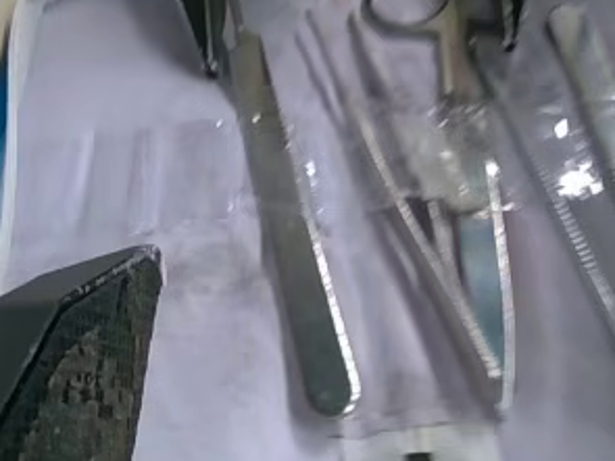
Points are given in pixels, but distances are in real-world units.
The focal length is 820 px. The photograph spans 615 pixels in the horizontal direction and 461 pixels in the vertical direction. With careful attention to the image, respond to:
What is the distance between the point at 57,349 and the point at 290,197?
0.374 ft

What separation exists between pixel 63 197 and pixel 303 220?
56 mm

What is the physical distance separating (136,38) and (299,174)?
67mm

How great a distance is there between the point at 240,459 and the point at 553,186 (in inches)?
3.44

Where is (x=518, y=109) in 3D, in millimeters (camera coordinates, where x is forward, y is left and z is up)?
(193, -50, 29)

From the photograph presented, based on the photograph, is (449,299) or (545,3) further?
(545,3)

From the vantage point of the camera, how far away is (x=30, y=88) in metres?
0.21

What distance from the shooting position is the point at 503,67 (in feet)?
0.66

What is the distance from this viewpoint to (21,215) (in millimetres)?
190

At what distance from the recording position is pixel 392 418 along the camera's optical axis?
0.15 metres

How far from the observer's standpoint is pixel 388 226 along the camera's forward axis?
17.7 centimetres

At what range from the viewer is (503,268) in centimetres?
16.8

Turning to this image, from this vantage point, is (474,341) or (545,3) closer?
(474,341)

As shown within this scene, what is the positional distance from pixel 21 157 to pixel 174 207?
0.04m

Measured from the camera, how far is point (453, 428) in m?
0.15

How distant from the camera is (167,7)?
8.89 inches

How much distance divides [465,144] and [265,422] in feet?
0.26

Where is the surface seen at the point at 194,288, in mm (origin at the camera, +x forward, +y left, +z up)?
(173, 23, -12)

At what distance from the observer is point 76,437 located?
0.248 ft

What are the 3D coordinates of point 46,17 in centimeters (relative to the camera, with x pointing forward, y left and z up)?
(23.2, 7.3, 6.0)

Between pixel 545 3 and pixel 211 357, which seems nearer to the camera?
pixel 211 357
